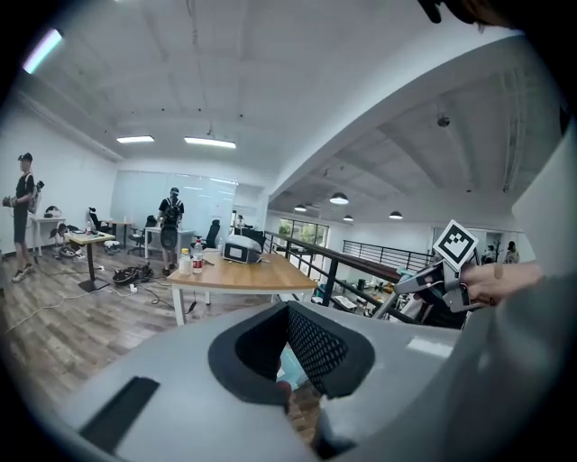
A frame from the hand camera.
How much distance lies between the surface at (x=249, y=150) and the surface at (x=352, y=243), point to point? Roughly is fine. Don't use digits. Twenty-four feet.
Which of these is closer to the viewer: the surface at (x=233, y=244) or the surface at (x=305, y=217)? The surface at (x=233, y=244).
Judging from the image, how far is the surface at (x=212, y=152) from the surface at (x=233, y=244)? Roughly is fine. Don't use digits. Thirteen feet.
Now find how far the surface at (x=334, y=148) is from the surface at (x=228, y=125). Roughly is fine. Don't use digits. Ten feet.
